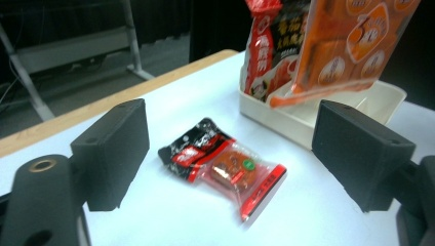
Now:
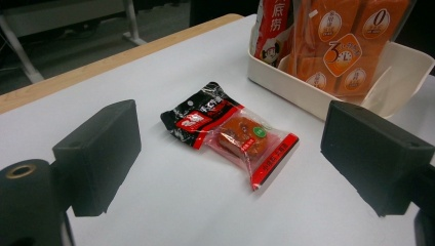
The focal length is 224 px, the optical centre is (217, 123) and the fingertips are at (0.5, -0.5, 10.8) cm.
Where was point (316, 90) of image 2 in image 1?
[302, 122]
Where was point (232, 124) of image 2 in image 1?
[223, 158]
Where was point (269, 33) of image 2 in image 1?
[256, 73]
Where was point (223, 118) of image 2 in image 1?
[215, 152]
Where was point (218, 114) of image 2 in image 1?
[211, 148]
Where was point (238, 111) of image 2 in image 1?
[230, 144]
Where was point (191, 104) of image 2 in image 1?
[186, 139]
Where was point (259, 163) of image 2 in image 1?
[248, 194]
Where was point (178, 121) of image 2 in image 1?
[174, 156]
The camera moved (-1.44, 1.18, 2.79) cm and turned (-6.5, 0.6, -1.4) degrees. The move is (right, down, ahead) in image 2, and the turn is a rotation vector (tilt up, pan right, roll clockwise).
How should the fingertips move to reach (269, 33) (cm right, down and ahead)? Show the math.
In image 1: (256, 73)
Lens distortion: small
Without the rotation = (256, 73) rotated by (6.5, -0.6, 1.4) degrees = (256, 47)
Disparity in y = 47 - 33 = 14 px
Pixels from centre = 47 - 123 = -76 px
Depth = (focal length × move down - pixels from centre × move ahead) / disparity = (224 × 1.18 - (-76) × 2.79) / 14 = (264.32 - (-212.04)) / 14 = 476.36 / 14 = 34.0 cm
Right of the camera = (x - centre x) × depth / focal length = (269 - 217) × 34.0 / 224 = 7.9 cm
Down from the camera = (y - centre y) × depth / focal length = (33 - 123) × 34.0 / 224 = -13.7 cm
From the fingertips = (right, down, depth) - fingertips = (7.9, -13.7, 34.0) - (0.5, -0.5, 10.8) = (7.4, -13.2, 23.2) cm
Between the fingers? no
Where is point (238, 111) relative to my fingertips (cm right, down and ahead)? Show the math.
In image 1: (230, 144)
Lens distortion: small
Without the rotation = (230, 144) rotated by (6.5, -0.6, 1.4) degrees = (227, 119)
Disparity in x = 227 - 238 = -11 px
Pixels from centre = 227 - 217 = 10 px
Depth = (focal length × move right - pixels from centre × move ahead) / disparity = (224 × (-1.44) - 10 × 2.79) / (-11) = (-322.56 - 27.9) / (-11) = -350.46 / (-11) = 31.9 cm
Right of the camera = (x - centre x) × depth / focal length = (238 - 217) × 31.9 / 224 = 3.0 cm
Down from the camera = (y - centre y) × depth / focal length = (111 - 123) × 31.9 / 224 = -1.7 cm
From the fingertips = (right, down, depth) - fingertips = (3.0, -1.7, 31.9) - (0.5, -0.5, 10.8) = (2.5, -1.2, 21.1) cm
Between the fingers? no
